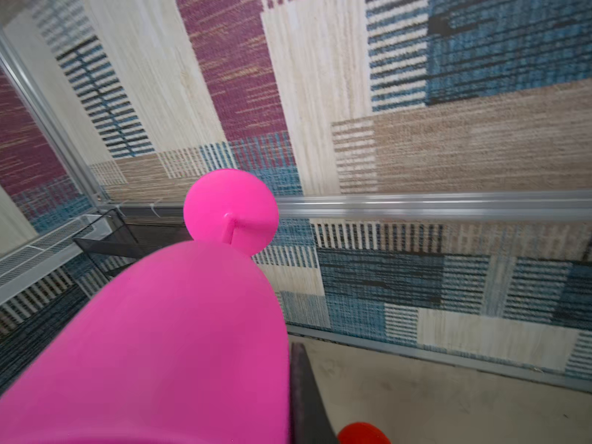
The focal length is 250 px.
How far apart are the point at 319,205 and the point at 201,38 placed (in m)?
0.32

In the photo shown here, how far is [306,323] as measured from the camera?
72.7 centimetres

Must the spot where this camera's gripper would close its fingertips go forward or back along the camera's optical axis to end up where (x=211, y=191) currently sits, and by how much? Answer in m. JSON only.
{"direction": "forward", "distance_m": 0.096}

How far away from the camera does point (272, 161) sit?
1.604ft

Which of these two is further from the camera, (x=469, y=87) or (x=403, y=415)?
(x=403, y=415)

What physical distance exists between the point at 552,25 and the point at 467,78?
83mm

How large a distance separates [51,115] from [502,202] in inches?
38.16

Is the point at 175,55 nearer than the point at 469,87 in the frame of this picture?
No

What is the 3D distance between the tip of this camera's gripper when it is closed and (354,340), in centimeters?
62.4

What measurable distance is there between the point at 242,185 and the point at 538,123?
0.40 m

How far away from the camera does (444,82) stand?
34.2 cm

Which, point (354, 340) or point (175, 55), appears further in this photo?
point (354, 340)

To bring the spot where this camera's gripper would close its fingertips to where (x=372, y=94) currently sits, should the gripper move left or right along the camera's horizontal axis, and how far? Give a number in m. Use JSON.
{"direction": "right", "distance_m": 0.115}

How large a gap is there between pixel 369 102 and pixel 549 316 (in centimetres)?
49.2

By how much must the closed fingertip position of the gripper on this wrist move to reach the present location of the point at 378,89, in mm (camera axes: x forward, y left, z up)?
(272, -122, 230)

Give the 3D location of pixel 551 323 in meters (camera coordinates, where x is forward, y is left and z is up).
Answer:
(0.477, -0.471, -0.175)

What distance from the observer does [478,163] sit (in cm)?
38.6

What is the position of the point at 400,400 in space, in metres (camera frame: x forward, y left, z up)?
(0.518, -0.211, -0.340)

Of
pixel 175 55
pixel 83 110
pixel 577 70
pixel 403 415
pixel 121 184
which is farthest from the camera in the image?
pixel 121 184

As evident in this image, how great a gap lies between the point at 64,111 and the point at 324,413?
33.05 inches

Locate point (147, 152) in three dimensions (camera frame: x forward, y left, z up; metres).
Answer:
(0.573, 0.349, 0.153)

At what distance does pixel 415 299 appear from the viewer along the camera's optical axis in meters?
0.56

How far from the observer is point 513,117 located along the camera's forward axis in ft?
1.12

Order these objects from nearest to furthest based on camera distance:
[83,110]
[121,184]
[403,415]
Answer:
1. [403,415]
2. [83,110]
3. [121,184]

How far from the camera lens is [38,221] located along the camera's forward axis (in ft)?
2.02

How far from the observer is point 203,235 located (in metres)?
0.20

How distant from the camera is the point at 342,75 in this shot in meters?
0.37
